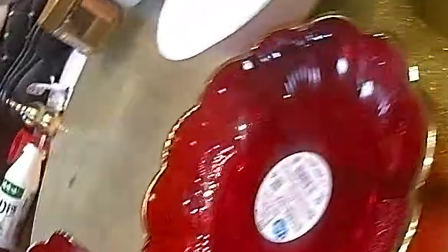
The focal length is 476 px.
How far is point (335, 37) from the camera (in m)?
0.203
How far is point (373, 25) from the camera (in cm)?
24.5
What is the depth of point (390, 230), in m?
0.151
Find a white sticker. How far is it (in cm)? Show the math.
Pixel: (289, 197)
Edges: (258, 231), (326, 163)
Span in the image = √((326 − 258)² + (231 − 163)²) = 96 px
True span ≈ 4.6 cm
Depth = focal length × true span ÷ span in the image = 476 × 4.6 ÷ 96 = 22.8 cm
